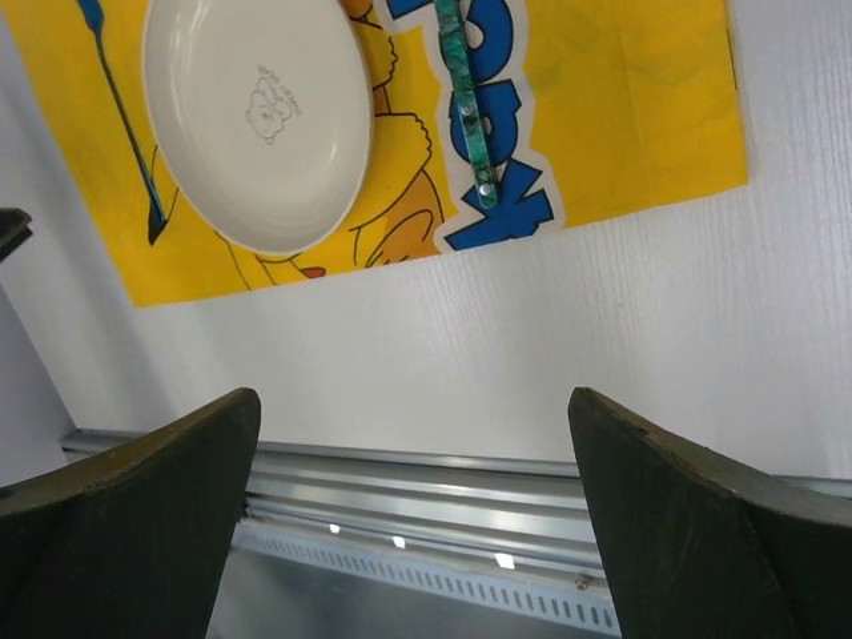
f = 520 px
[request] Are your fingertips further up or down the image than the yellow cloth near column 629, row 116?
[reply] down
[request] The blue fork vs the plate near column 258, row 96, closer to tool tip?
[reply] the plate
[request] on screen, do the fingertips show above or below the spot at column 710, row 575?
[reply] above
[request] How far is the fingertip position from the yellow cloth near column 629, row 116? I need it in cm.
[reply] approximately 20.1 cm
